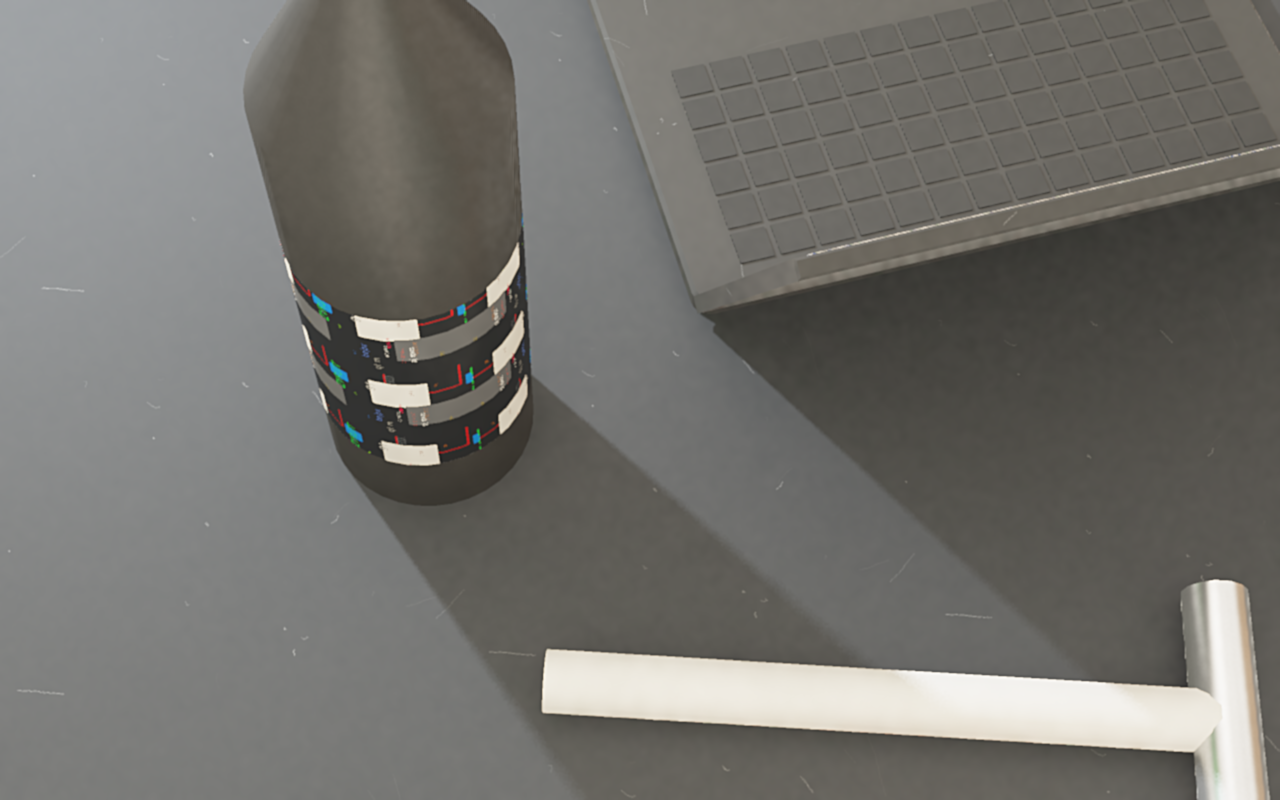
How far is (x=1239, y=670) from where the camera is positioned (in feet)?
2.439

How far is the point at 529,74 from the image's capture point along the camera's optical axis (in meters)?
0.905

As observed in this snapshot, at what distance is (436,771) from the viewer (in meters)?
0.744

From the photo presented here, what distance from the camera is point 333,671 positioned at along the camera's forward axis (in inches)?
30.00

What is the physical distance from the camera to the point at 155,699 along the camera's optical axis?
75.5 centimetres

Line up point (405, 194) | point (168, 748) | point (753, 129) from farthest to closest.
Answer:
1. point (753, 129)
2. point (168, 748)
3. point (405, 194)

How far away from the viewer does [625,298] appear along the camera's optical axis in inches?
33.36

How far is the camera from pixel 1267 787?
2.388 feet

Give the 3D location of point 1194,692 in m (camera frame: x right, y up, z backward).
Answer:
(0.219, -0.115, -0.743)

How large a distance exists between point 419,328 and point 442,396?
0.176 feet

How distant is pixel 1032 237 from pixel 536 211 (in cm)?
22.8

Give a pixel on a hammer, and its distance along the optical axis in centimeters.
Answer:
(963, 701), 73.6 centimeters

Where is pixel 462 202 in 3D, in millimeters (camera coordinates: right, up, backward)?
(-58, 64, -612)

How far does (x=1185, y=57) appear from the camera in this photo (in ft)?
2.966

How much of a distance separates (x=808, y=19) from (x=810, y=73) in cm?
3.2

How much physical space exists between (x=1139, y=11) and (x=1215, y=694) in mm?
352

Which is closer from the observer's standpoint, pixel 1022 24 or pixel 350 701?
pixel 350 701
